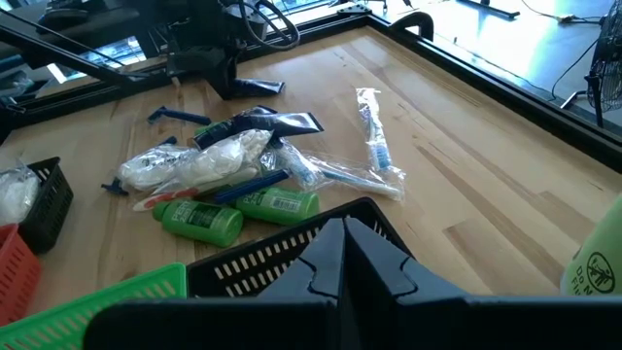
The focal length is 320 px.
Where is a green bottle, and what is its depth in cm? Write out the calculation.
Location: (206, 223)
Endpoints: (193, 238), (200, 203)
Apparent span = sqrt((200 - 193)^2 + (238 - 203)^2) = 36 px
Actual span: about 3.5 cm
Depth = focal length * actual span / apparent span = 320 * 3.5 / 36 = 31.1 cm
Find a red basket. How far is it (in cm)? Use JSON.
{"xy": [20, 267], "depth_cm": 28.5}
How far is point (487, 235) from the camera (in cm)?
27.3
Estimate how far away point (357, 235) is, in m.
0.09
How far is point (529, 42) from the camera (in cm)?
222.9
